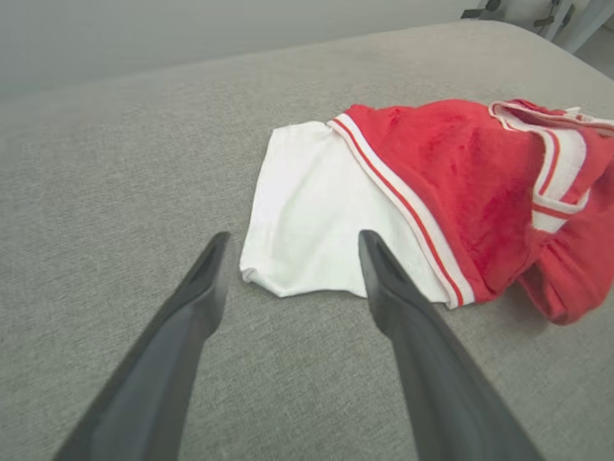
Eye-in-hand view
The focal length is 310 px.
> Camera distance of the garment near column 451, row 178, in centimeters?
21.2 cm
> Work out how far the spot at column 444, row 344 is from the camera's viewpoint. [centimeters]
7.0 cm
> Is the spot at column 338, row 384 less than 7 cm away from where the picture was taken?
no
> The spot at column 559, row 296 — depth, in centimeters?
16.7 cm
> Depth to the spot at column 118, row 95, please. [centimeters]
24.2 cm
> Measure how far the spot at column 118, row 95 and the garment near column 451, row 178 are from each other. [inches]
10.4 in
